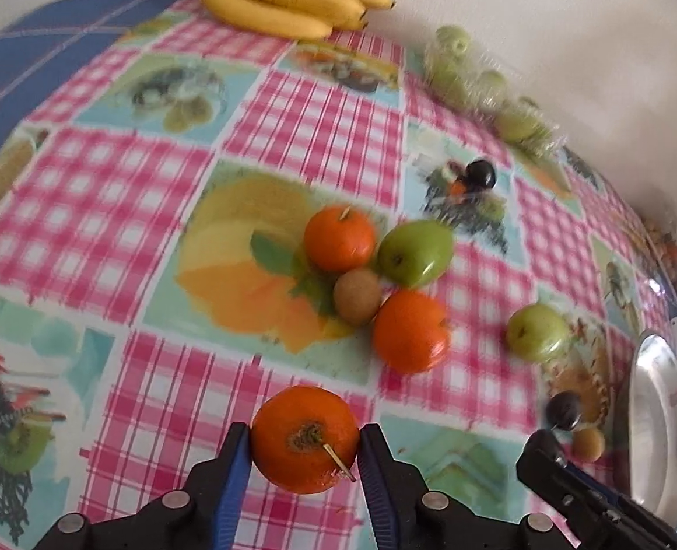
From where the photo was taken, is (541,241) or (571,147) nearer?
(541,241)

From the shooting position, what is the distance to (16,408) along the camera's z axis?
0.107 meters

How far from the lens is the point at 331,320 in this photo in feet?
0.606

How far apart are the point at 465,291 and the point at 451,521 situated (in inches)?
7.21

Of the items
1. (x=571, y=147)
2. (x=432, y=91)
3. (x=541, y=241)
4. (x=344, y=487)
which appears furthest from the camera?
(x=571, y=147)

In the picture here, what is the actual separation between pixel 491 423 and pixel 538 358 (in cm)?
5.1

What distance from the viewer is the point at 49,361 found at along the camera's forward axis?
0.408 feet

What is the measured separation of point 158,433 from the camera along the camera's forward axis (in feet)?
0.424

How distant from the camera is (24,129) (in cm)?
18.0

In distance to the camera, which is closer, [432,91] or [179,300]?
[179,300]

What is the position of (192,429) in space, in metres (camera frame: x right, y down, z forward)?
(-0.063, 0.066, 0.136)

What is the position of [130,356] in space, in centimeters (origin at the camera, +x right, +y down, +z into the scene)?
(-9.5, 3.4, 14.1)

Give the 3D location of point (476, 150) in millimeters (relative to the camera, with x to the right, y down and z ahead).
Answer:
(135, -126, 321)

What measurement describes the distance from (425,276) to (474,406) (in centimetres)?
8.1

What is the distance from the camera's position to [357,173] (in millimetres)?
246

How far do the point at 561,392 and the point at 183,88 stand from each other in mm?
357

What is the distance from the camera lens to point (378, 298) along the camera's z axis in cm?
17.4

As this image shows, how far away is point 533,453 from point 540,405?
0.234 feet

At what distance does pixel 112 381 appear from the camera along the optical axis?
0.434ft

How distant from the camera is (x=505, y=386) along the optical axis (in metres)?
0.205

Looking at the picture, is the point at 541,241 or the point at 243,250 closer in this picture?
the point at 243,250

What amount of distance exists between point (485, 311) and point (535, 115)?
0.828ft

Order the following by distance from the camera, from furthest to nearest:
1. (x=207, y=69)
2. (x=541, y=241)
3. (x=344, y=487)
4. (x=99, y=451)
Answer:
(x=541, y=241), (x=207, y=69), (x=344, y=487), (x=99, y=451)
